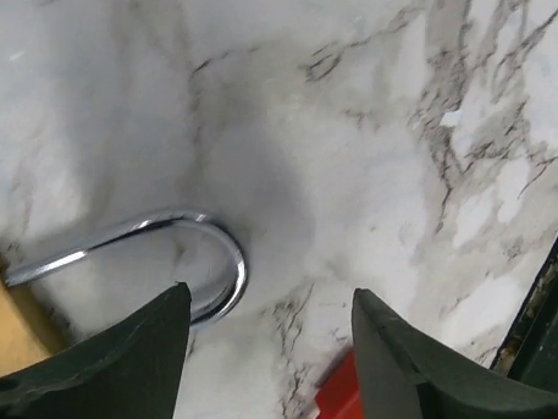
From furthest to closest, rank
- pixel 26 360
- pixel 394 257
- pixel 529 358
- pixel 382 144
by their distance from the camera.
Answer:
pixel 529 358 > pixel 394 257 > pixel 382 144 > pixel 26 360

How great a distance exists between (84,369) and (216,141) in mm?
83

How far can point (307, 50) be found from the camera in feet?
0.47

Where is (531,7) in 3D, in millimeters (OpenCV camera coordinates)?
(81, -65, 154)

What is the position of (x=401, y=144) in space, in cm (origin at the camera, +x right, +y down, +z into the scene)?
(4.2, -2.2, 16.4)

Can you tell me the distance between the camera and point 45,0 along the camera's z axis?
0.405 ft

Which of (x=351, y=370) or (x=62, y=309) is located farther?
(x=351, y=370)

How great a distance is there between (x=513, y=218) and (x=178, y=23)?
0.476ft

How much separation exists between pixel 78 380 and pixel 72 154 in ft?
0.27

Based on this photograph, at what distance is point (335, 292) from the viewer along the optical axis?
0.605ft

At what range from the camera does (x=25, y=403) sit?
60 mm

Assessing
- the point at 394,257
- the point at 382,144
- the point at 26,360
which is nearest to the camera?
the point at 26,360

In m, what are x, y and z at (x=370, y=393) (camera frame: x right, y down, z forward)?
(0.022, 0.045, 0.113)

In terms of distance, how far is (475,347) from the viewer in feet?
0.72

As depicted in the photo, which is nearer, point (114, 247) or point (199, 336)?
point (114, 247)

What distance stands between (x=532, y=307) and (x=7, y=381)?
0.22 meters

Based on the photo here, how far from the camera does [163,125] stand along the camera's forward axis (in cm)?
14.3

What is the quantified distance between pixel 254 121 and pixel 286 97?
12 mm

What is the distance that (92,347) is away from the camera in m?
0.10

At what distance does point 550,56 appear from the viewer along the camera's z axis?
0.16 metres

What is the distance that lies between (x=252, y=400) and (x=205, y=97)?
127mm

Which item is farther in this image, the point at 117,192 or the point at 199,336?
the point at 199,336

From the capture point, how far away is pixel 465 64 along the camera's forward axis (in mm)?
157
